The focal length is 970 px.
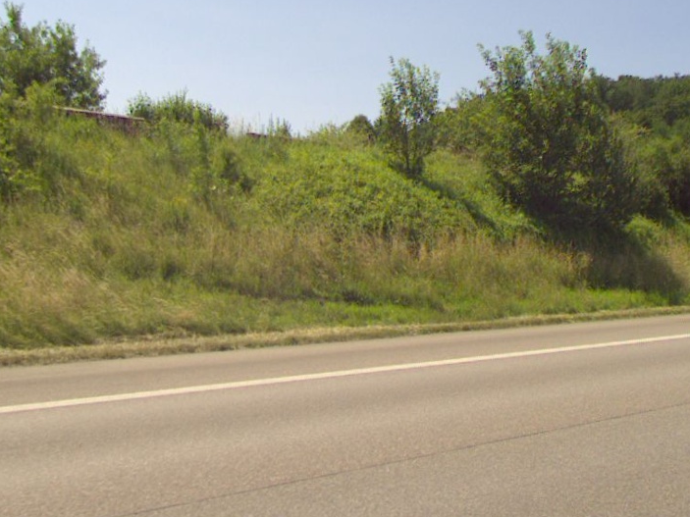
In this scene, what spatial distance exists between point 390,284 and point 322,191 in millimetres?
3890

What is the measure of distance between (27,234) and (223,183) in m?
7.04

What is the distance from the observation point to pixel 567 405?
9.70m

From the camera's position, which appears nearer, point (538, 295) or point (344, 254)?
point (344, 254)

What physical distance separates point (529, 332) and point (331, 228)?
7.38 metres

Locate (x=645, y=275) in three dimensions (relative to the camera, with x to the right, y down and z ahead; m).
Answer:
(9.35, 0.50, 31.17)

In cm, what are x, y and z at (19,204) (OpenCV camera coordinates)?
(-658, -105, 1924)

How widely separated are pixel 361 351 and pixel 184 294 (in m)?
5.94

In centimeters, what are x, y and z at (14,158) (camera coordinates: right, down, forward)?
(-708, -206, 2040)

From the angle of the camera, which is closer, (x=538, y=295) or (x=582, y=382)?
(x=582, y=382)

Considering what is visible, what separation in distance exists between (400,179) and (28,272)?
13624 mm

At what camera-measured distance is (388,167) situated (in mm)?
29351

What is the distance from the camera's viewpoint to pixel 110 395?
1005cm

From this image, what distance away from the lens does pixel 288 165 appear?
88.1 feet

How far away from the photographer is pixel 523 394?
10.3 m

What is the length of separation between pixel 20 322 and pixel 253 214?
878 centimetres

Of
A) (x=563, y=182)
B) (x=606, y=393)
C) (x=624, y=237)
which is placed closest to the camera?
(x=606, y=393)

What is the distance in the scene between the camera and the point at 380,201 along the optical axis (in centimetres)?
2652

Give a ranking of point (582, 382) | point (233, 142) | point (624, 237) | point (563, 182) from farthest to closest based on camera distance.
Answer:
1. point (624, 237)
2. point (563, 182)
3. point (233, 142)
4. point (582, 382)

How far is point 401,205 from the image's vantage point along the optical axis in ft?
88.2

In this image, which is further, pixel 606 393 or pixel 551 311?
pixel 551 311

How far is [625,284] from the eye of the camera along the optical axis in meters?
30.6

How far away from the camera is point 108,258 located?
63.7 ft
